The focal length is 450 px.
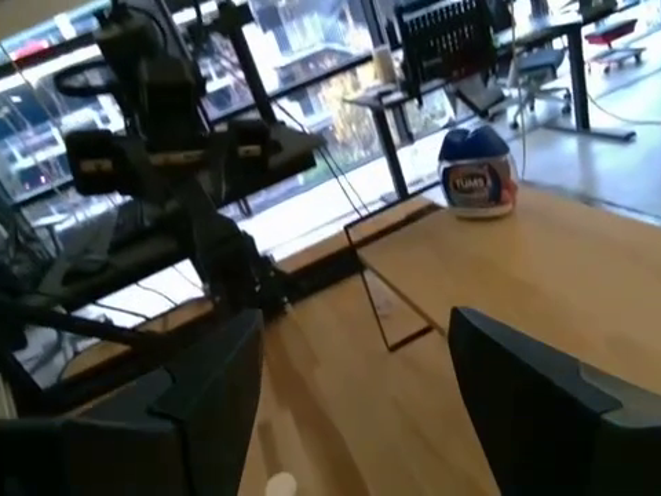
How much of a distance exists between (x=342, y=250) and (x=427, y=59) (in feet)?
6.128

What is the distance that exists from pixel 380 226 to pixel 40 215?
11.789ft

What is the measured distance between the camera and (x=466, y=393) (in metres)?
0.098

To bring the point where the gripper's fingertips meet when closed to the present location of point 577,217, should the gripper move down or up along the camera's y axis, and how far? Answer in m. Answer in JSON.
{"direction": "up", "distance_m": 0.047}

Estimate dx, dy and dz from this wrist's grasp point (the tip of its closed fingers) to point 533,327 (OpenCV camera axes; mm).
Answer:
(133, 37, 203)

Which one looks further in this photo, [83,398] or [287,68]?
[287,68]

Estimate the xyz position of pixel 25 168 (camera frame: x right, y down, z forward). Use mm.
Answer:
(-2233, -579, 3199)

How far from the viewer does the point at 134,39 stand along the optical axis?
0.442m

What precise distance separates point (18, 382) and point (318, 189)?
10.918ft

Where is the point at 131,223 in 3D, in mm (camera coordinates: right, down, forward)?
(-525, -64, 1166)

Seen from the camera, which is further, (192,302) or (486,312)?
(192,302)

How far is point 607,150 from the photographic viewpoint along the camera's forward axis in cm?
275.6

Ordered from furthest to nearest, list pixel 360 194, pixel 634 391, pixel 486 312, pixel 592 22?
pixel 360 194, pixel 592 22, pixel 486 312, pixel 634 391

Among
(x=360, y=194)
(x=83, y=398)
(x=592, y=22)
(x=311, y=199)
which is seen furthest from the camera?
(x=311, y=199)

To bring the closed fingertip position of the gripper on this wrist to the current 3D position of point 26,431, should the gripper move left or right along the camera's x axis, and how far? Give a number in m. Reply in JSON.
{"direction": "left", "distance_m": 0.033}

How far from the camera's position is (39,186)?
3.260 m

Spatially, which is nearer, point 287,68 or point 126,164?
point 126,164

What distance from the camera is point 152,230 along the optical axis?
3.697 feet

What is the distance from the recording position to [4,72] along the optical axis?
9.771 ft

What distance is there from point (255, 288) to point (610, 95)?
3.822 m

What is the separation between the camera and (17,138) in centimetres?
313.0

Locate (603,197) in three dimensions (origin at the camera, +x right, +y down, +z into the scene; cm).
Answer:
(140.5, -25.8, 231.0)

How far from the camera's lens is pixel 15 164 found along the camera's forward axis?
3171mm

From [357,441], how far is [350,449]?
0.011 metres

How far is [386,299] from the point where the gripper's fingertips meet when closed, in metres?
0.561

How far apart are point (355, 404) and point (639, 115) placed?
11.141ft

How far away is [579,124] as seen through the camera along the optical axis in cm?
321.2
